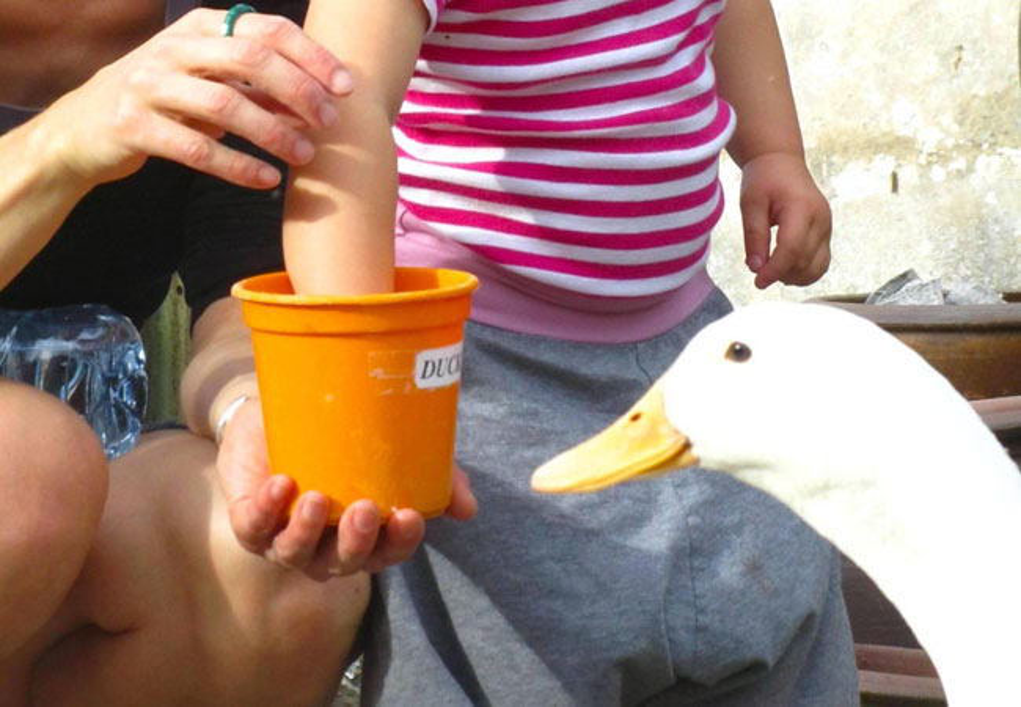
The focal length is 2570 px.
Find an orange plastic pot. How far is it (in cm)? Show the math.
Position in the image: (362, 385)
Edge pixels: (286, 275), (402, 505)
Size in the image = √((402 − 286)² + (505 − 275)²) = 258 px
Real size ≈ 13.8 cm
Depth = focal length × real size ÷ size in the image = 2570 × 13.8 ÷ 258 = 137.5 cm
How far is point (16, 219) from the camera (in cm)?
148.8
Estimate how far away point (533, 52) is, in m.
1.63
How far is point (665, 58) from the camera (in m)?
1.68
